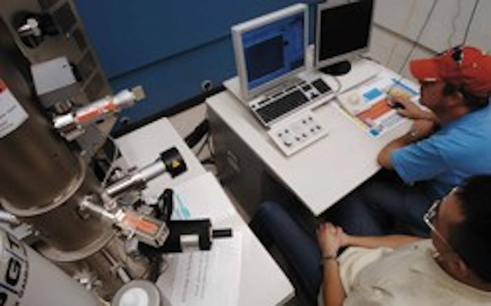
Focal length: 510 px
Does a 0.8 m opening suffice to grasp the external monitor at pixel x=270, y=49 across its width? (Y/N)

Y

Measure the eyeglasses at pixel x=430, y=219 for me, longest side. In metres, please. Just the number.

0.15

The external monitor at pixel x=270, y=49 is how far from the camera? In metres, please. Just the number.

2.00

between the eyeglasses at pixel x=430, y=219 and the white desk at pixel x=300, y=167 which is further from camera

white desk

